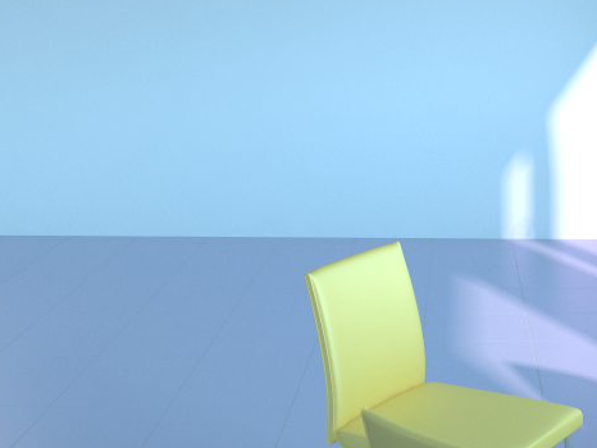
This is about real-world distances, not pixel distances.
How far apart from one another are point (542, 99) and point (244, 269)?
1.68 metres

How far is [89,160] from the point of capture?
6.02 meters

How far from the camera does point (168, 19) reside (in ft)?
19.0

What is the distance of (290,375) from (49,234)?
2.69 m

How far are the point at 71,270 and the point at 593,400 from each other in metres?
2.72

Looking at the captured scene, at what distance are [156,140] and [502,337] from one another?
8.02 feet

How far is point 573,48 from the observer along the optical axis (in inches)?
217

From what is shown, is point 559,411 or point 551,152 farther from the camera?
point 551,152

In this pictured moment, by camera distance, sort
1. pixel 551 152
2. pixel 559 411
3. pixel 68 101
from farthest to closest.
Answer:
pixel 68 101 > pixel 551 152 > pixel 559 411

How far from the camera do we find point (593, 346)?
4042mm

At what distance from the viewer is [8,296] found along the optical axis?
196 inches

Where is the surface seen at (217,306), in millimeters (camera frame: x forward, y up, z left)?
(4699, -339, 336)

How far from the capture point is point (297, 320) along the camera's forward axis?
14.6 feet

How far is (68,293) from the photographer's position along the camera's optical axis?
4.98 meters

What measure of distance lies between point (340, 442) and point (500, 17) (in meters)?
3.56

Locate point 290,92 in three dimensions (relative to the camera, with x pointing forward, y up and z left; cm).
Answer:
(573, 67, 4)

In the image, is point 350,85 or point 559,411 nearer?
point 559,411

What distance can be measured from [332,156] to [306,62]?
0.50 m

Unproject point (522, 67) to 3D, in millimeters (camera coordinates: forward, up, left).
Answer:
(5549, 768, -1092)

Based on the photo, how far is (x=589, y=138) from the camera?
5.53 metres

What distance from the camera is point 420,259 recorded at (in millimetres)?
5346

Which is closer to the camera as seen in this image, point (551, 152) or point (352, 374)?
point (352, 374)

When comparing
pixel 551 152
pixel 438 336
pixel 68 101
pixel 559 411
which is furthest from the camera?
pixel 68 101
